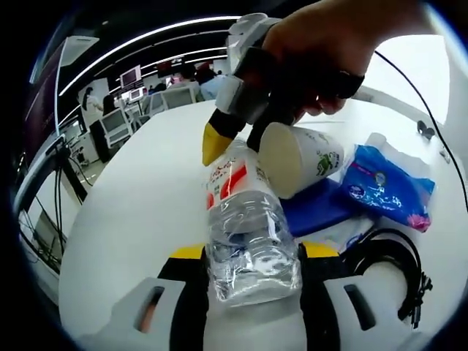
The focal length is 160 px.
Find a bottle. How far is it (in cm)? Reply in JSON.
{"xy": [254, 268], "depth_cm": 7.7}
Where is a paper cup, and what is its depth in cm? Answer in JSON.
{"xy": [301, 168], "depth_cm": 12.4}
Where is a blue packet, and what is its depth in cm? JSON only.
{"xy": [374, 182], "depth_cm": 13.5}
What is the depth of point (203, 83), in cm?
161.4
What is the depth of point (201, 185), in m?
0.207
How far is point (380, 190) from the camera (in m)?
0.127
